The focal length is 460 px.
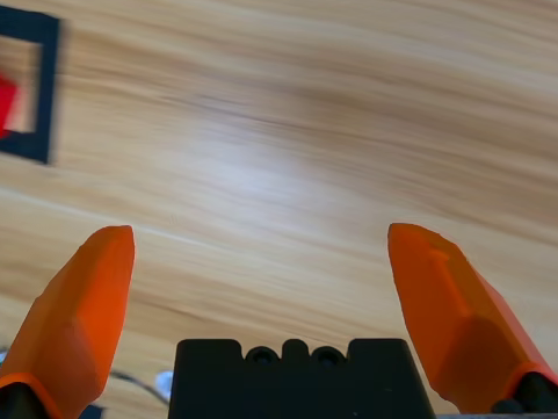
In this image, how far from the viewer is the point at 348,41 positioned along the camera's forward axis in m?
0.284

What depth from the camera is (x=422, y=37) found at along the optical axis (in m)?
0.281

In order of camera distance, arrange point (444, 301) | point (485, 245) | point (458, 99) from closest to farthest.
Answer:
point (444, 301), point (458, 99), point (485, 245)

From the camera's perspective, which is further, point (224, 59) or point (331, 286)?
point (331, 286)

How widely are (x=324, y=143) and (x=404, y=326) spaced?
148 mm

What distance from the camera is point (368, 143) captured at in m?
0.302

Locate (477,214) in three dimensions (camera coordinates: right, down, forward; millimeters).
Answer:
(131, 3, 311)

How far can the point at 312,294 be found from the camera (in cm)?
33.6

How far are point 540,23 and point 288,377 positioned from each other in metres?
0.285

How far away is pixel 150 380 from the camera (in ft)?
1.212

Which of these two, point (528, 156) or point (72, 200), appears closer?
point (528, 156)

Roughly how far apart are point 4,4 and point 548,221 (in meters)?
0.388

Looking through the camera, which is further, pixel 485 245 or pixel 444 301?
pixel 485 245

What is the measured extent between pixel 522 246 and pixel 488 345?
24.5 cm

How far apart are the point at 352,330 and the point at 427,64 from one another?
191 millimetres

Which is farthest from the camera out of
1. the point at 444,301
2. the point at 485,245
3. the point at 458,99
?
the point at 485,245

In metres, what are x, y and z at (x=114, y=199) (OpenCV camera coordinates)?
(-0.120, -0.008, 0.324)

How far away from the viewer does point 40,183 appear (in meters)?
0.324

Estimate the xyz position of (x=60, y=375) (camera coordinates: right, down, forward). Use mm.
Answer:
(-45, 34, 90)

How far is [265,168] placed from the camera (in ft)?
1.020

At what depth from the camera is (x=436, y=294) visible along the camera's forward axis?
11.8cm

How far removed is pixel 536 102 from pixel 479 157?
0.146ft

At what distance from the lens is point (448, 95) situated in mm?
290
